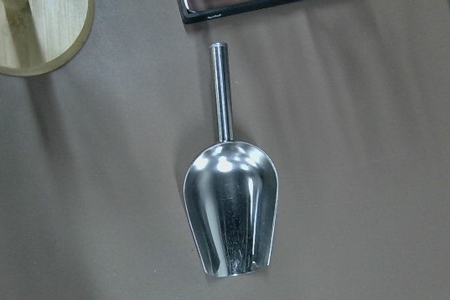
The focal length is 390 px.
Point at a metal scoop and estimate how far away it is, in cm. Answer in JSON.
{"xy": [230, 190], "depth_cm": 39.6}
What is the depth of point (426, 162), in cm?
45.4
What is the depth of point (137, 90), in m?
0.415
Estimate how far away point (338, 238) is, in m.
0.442
